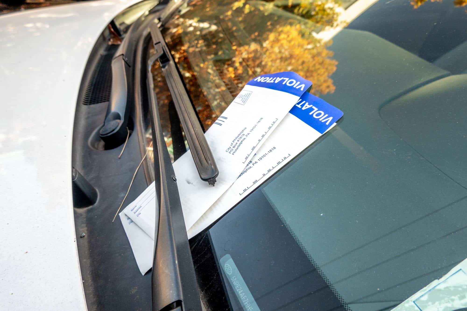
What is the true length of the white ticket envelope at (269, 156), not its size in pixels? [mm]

Somewhere around 210 millimeters.

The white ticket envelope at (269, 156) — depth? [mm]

Roughly 264 millimeters.

